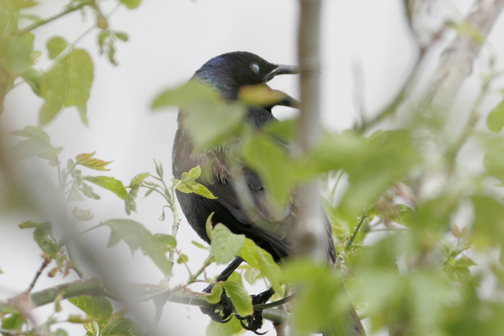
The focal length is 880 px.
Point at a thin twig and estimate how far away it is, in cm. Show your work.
Location: (355, 231)
Edge pixels: (345, 250), (367, 209)
Span in the image = sqrt((367 - 345)**2 + (250 - 209)**2) = 47 px
Actual span ~ 2.6 cm
Depth = focal length * actual span / span in the image = 880 * 2.6 / 47 = 48.7 cm
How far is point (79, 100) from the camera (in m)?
0.42
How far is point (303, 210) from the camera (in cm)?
30.5
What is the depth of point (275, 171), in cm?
30.6
